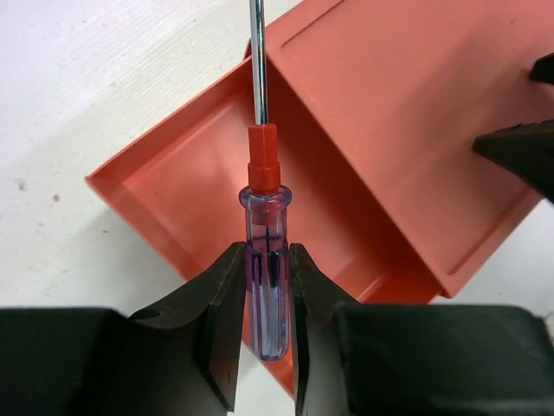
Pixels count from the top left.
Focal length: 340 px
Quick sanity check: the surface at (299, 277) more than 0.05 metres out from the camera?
yes
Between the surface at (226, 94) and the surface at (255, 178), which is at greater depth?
surface at (226, 94)
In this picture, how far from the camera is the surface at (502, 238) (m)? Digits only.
0.207
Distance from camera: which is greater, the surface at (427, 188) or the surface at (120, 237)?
surface at (120, 237)
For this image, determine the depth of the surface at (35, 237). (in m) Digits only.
0.269
